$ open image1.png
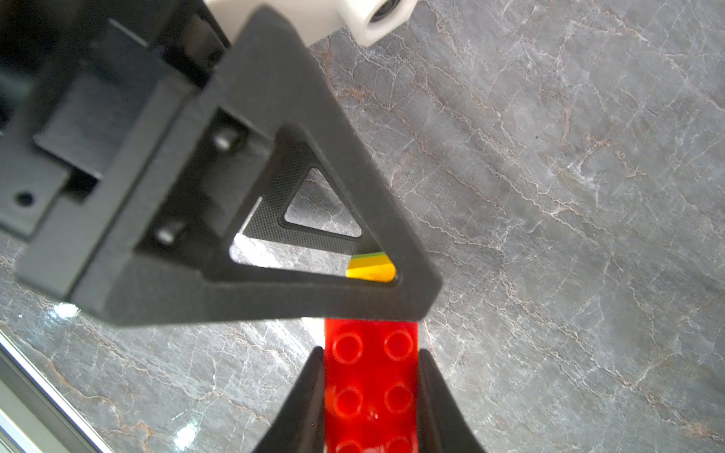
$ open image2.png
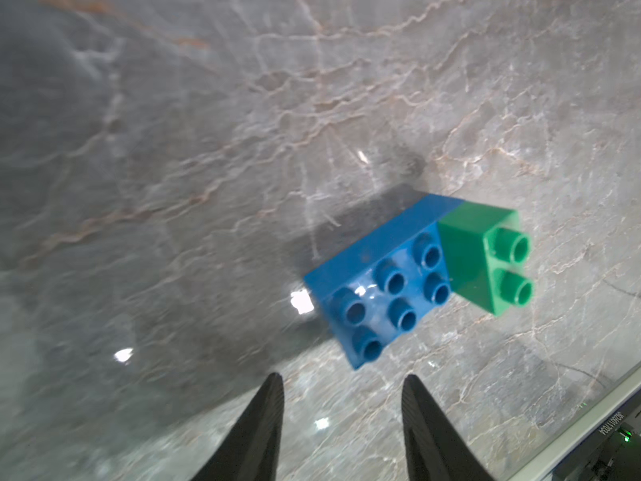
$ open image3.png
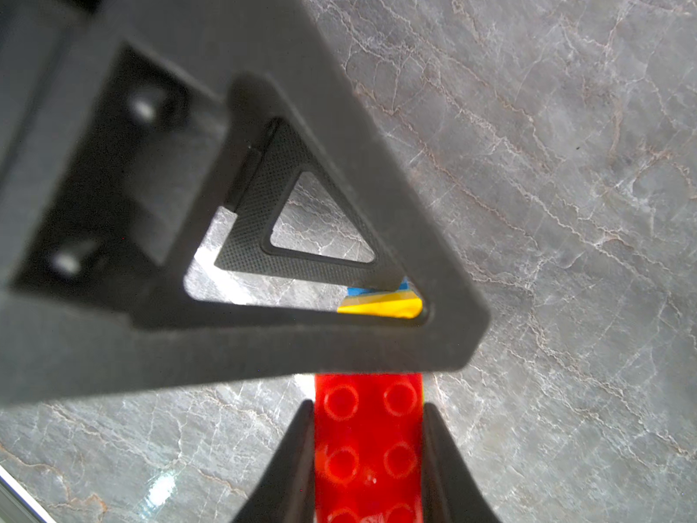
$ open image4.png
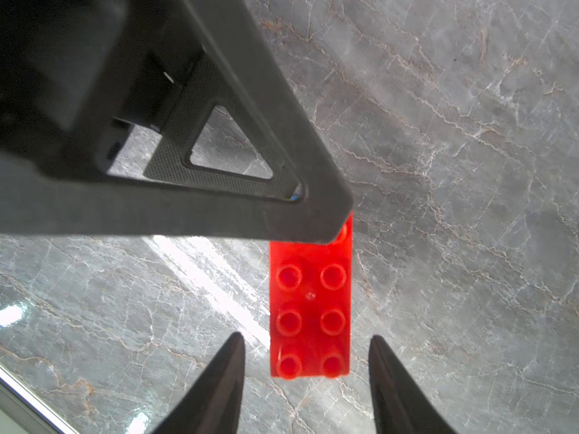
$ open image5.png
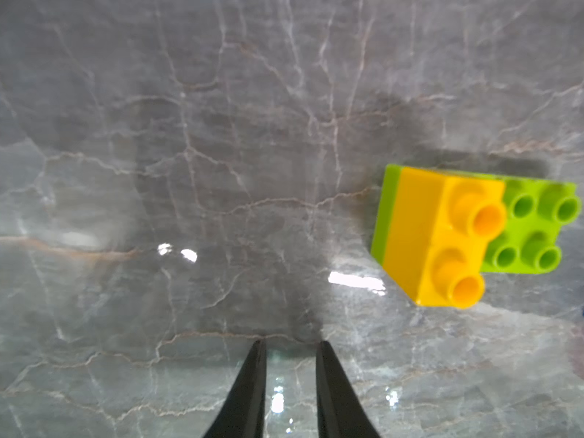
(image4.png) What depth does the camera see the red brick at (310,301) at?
~87mm

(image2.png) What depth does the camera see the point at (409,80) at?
~93mm

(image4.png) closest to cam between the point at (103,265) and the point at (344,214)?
the point at (344,214)

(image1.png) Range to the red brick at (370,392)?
~80mm

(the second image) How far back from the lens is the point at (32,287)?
~71mm

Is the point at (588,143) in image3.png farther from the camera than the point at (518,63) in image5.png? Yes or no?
yes

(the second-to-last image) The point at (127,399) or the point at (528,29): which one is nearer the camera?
the point at (528,29)

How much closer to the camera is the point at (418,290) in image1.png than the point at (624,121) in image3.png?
71mm

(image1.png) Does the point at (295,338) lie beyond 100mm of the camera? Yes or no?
yes

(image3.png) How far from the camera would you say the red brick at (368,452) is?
~82mm

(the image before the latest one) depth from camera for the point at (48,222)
~48mm

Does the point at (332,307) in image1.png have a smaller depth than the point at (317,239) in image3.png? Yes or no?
yes

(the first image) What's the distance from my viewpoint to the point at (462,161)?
~178mm

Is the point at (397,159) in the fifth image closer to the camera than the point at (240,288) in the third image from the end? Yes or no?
yes

